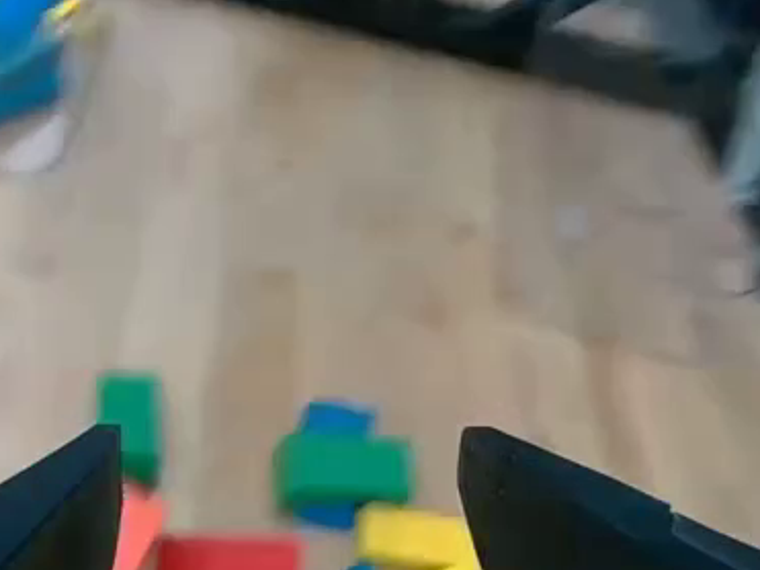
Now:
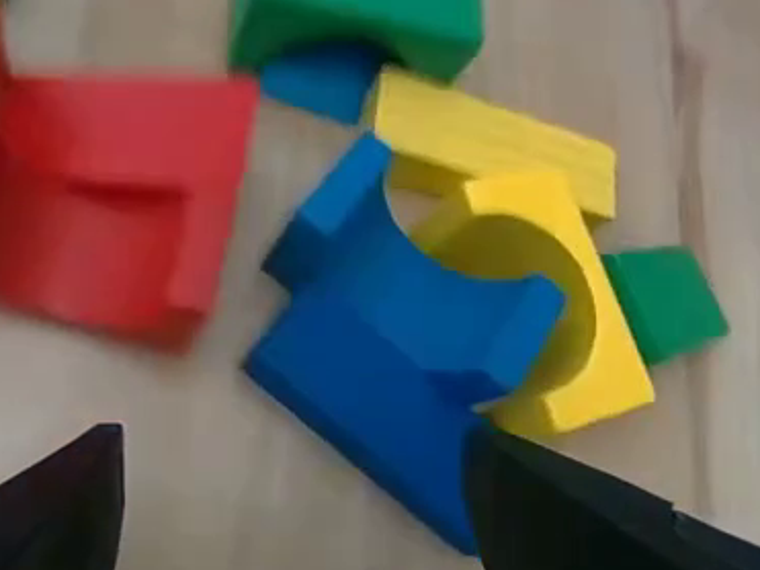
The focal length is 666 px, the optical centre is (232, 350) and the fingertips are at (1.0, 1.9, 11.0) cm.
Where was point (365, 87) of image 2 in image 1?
[355, 514]
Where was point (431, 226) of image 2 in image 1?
out of view
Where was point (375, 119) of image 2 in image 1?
[363, 540]
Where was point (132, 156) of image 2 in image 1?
out of view
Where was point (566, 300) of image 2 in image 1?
out of view
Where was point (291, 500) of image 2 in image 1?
out of view
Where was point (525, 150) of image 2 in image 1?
[450, 540]
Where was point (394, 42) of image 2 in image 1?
[365, 495]
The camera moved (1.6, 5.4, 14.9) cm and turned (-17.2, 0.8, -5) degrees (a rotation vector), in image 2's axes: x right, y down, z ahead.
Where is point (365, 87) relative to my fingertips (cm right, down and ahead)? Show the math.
In image 1: (355, 514)
Lens distortion: small
With the camera's turn undone = (355, 514) rotated by (17.2, -0.8, 5) degrees = (336, 320)
Disparity in y = 320 - 87 = 233 px
Pixels from centre = 320 - 350 = -30 px
Depth = (focal length × move down - pixels from centre × move ahead) / disparity = (666 × 5.4 - (-30) × 14.9) / 233 = (3596.4 - (-447)) / 233 = 4043.4 / 233 = 17.4 cm
Right of the camera = (x - centre x) × depth / focal length = (365 - 232) × 17.4 / 666 = 3.5 cm
Down from the camera = (y - centre y) × depth / focal length = (87 - 350) × 17.4 / 666 = -6.9 cm
From the fingertips = (right, down, depth) - fingertips = (3.5, -6.9, 17.4) - (1.0, 1.9, 11.0) = (2.5, -8.8, 6.4) cm
Between the fingers? no
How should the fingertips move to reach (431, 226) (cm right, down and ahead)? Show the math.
In image 1: out of view, so can't triangulate
Estimated depth ≈ 16.1 cm
Right of the camera = (x - centre x) × depth / focal length = (431 - 232) × 16.1 / 666 = 4.8 cm
Down from the camera = (y - centre y) × depth / focal length = (226 - 350) × 16.1 / 666 = -3.0 cm
From the fingertips = (right, down, depth) - fingertips = (4.8, -3.0, 16.1) - (1.0, 1.9, 11.0) = (3.8, -4.9, 5.1) cm
Between the fingers? no
